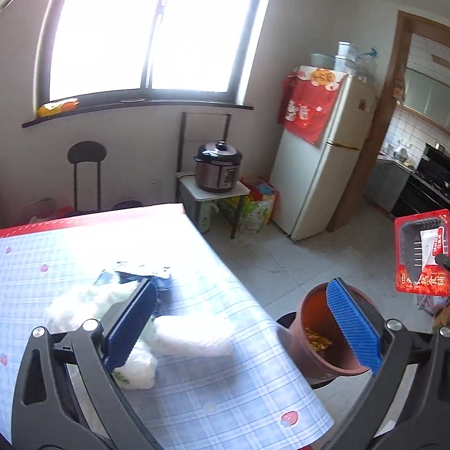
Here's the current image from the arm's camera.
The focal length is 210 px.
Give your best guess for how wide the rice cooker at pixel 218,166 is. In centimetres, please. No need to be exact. 27 centimetres
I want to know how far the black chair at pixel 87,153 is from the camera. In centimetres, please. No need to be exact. 84 centimetres
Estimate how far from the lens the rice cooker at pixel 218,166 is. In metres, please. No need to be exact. 1.16 metres
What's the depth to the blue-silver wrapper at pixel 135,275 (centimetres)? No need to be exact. 33 centimetres
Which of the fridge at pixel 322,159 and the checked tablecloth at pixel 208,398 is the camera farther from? The fridge
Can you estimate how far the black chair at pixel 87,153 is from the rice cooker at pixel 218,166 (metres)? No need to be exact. 0.74 metres
